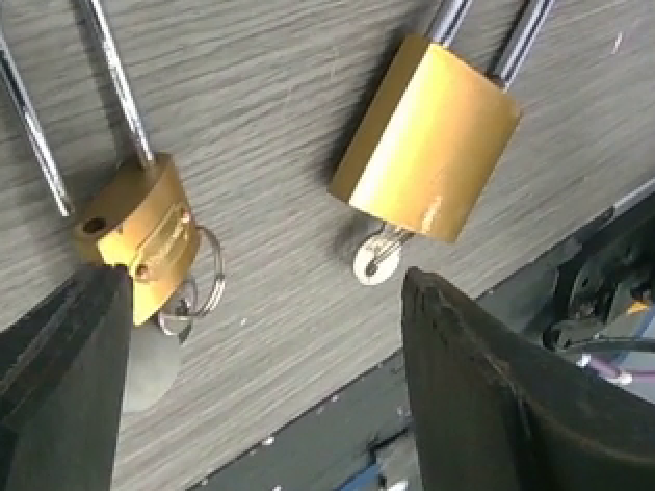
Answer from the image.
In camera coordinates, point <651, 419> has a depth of 8.3 cm.
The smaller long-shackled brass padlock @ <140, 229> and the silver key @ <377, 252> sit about 10.1 cm from each other.
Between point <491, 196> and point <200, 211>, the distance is 14.2 cm.
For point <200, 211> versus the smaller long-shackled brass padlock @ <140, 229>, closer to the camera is the smaller long-shackled brass padlock @ <140, 229>.
